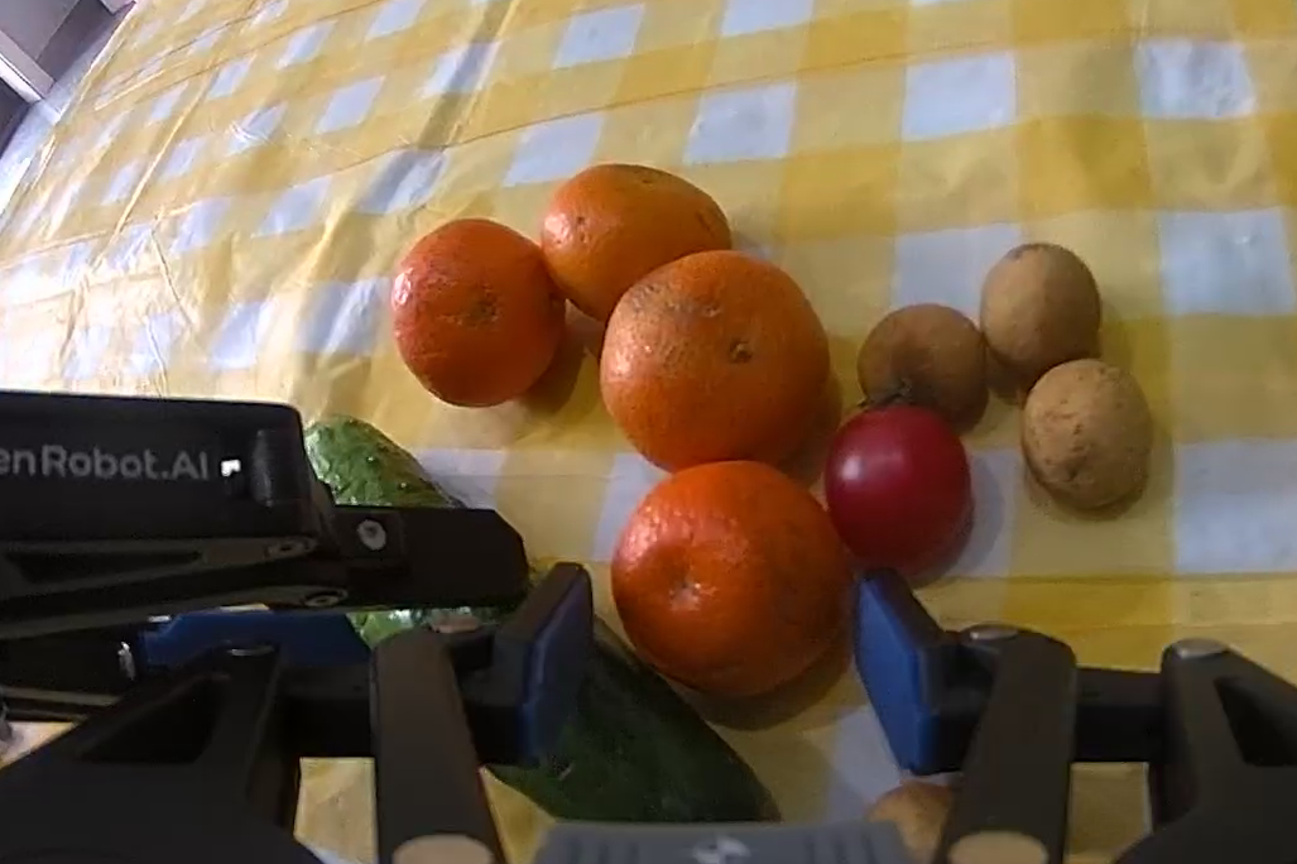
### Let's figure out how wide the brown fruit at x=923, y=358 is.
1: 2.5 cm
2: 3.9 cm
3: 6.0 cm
1

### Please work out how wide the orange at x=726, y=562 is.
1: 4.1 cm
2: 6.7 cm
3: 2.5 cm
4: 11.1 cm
1

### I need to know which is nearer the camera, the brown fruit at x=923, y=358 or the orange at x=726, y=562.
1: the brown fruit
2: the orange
2

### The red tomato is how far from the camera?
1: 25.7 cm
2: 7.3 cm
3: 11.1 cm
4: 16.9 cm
4

